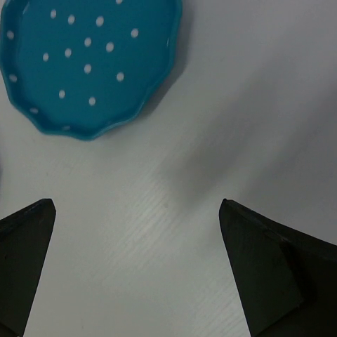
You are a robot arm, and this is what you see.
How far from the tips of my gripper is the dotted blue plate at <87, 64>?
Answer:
Roughly 7.2 in.
